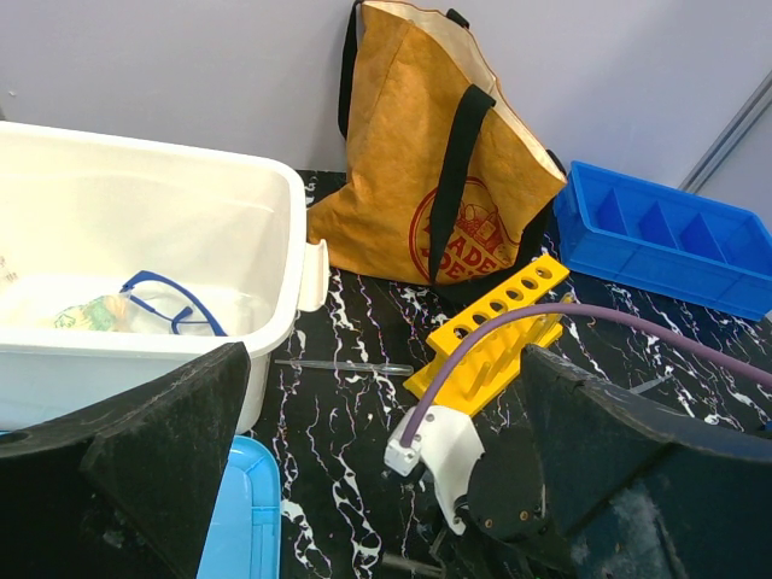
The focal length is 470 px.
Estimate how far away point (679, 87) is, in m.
0.791
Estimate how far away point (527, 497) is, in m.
0.229
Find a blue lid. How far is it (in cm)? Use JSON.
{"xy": [245, 527], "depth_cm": 39.2}
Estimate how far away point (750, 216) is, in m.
0.811
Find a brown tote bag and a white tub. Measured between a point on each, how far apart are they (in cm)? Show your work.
Brown tote bag: pixel (443, 204), depth ~ 53.5 cm
White tub: pixel (98, 210), depth ~ 46.8 cm
Gap across the image ~ 35.4 cm
Depth gap = 53.5 - 46.8 = 6.7 cm
Distance = sqrt(gap across the image**2 + depth gap**2) = sqrt(35.4**2 + 6.7**2) = 36.0 cm
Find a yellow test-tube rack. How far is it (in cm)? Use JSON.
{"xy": [486, 370], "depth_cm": 47.2}
